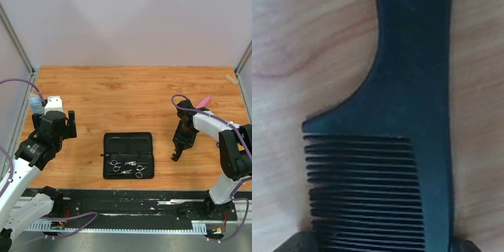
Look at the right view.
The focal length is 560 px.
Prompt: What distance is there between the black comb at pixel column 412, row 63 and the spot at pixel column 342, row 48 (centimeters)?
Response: 1.5 cm

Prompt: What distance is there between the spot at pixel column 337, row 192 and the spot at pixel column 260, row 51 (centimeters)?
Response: 3.9 cm

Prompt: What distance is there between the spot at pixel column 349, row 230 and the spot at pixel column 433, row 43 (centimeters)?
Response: 5.5 cm

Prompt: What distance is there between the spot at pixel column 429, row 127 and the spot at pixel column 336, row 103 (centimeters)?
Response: 2.1 cm

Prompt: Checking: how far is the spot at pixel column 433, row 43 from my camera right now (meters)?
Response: 0.113 m

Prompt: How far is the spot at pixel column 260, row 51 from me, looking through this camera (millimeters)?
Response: 117 mm

